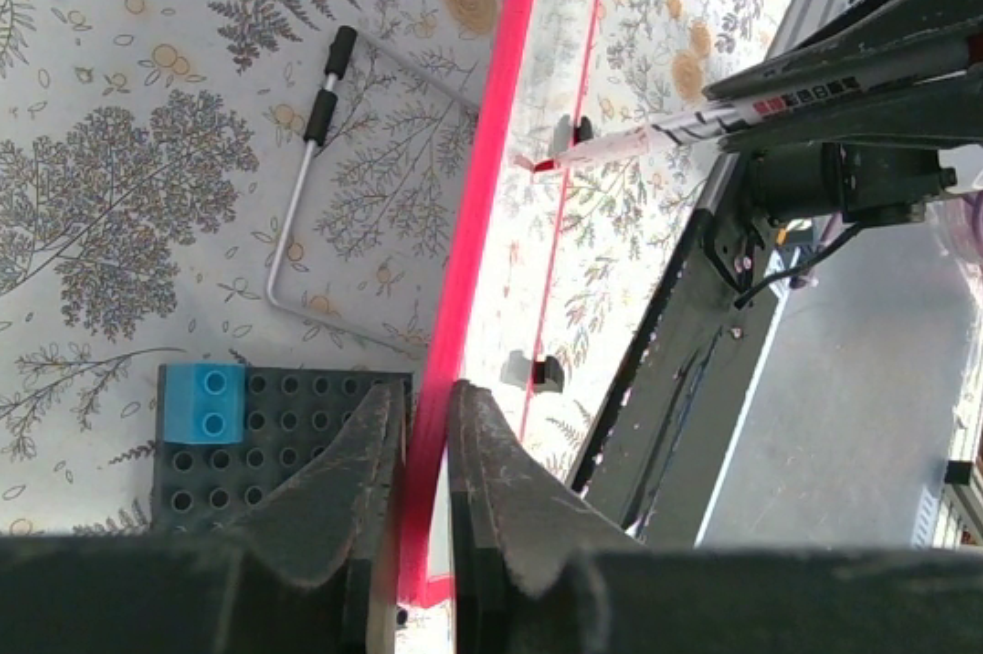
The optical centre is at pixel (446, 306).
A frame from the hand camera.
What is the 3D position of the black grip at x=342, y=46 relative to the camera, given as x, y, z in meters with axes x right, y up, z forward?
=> (-0.052, 0.131, 0.397)
